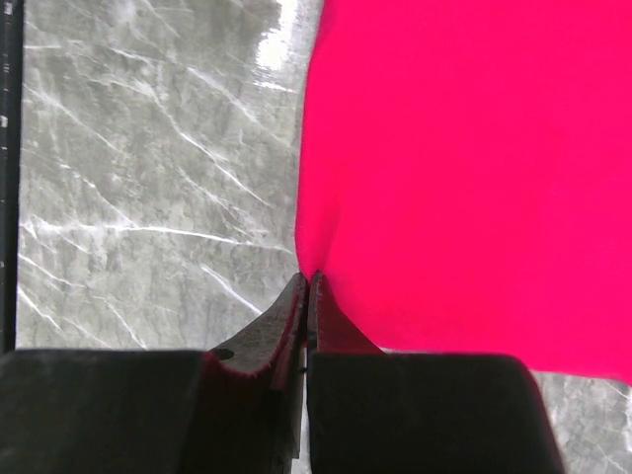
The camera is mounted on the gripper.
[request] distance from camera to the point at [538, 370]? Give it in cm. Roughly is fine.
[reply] 20 centimeters
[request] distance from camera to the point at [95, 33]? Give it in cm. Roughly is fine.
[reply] 18 centimeters
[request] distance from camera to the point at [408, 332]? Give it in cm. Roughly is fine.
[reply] 20 centimeters
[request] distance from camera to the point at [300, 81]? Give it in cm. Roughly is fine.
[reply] 18 centimeters
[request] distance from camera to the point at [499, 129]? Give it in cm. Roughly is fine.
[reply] 17 centimeters
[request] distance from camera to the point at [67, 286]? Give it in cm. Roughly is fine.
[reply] 22 centimeters
